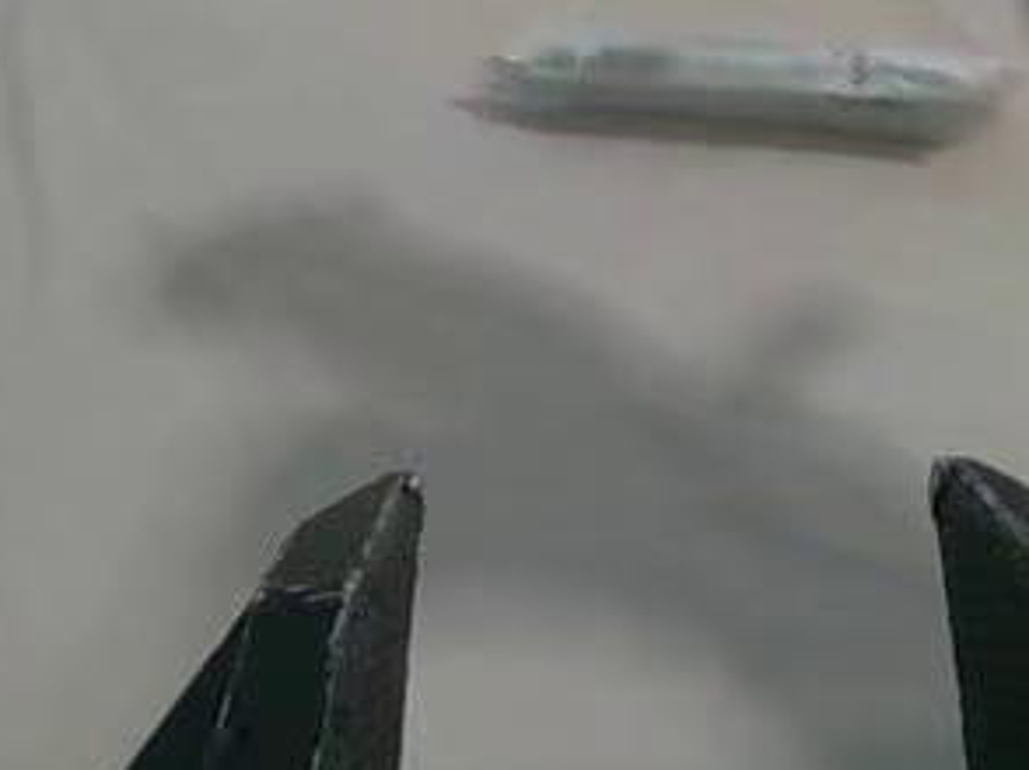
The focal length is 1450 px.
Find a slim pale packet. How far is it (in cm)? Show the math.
Pixel: (736, 85)
Edge pixels: (489, 68), (995, 101)
Apparent size = √((995 − 489)² + (101 − 68)²) = 507 px
True size ≈ 14.4 cm
Distance = focal length × true size / apparent size = 1450 × 14.4 / 507 = 41.2 cm
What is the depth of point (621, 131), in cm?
41.7
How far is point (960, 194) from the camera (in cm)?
38.7
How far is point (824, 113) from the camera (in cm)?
40.7
